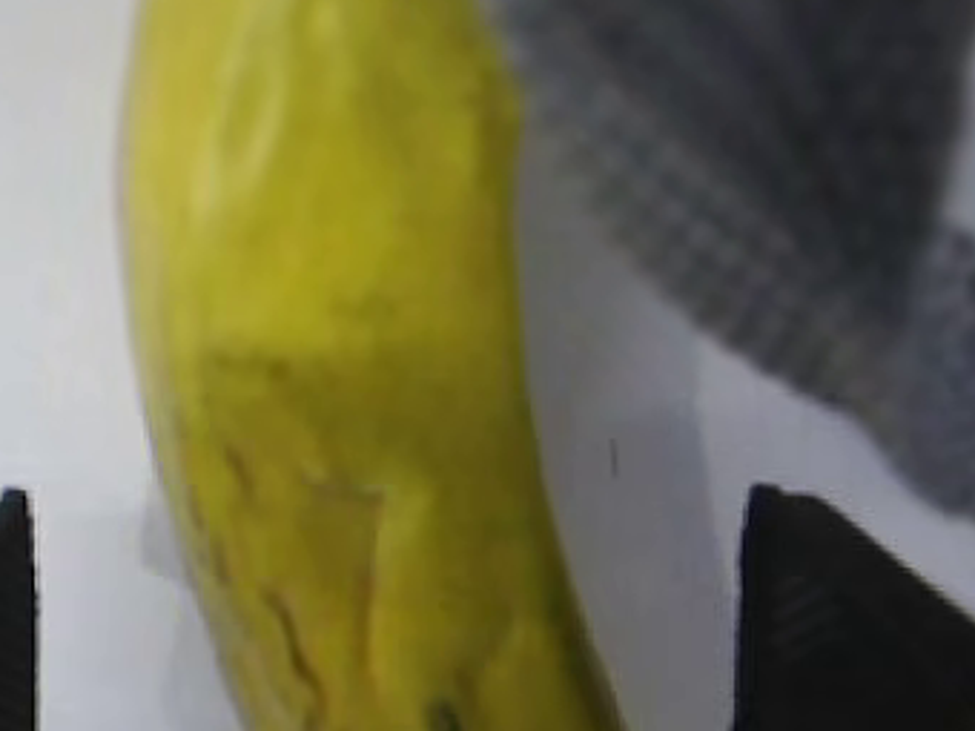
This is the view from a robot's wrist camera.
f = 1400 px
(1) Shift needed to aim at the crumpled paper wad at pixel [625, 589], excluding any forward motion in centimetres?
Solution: no crumpled paper wad in this image
(2) what sideways move puts the gripper in line with the banana at pixel [334, 431] in centimetres?
Solution: left by 0.4
